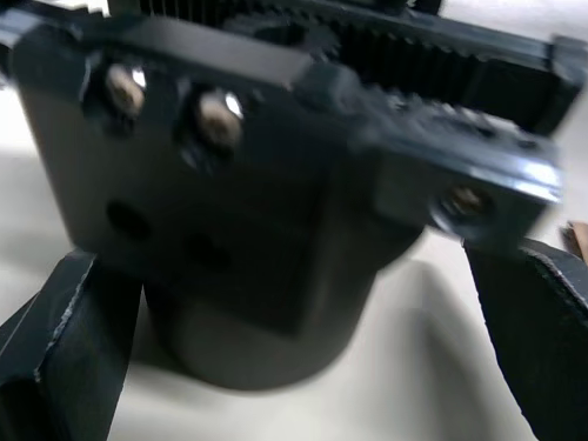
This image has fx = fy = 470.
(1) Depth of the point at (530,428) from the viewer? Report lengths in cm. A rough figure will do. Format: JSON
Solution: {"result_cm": 8}
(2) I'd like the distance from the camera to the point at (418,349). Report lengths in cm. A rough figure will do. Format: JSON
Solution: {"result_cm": 10}
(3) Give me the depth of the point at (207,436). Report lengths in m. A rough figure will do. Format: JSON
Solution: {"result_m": 0.08}
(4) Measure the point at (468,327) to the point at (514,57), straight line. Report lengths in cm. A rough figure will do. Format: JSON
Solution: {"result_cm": 6}
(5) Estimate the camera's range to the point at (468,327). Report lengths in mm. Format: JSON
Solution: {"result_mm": 104}
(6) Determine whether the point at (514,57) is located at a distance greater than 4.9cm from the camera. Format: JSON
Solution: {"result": true}
